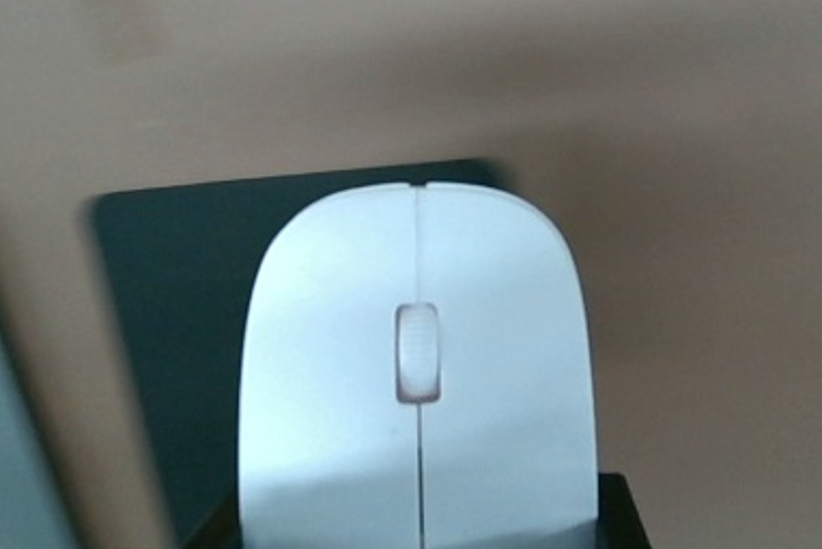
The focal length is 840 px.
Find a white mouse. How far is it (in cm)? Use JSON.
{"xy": [416, 476], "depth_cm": 14.0}
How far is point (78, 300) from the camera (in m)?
0.331
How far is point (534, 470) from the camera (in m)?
0.141
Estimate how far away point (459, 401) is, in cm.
14.2
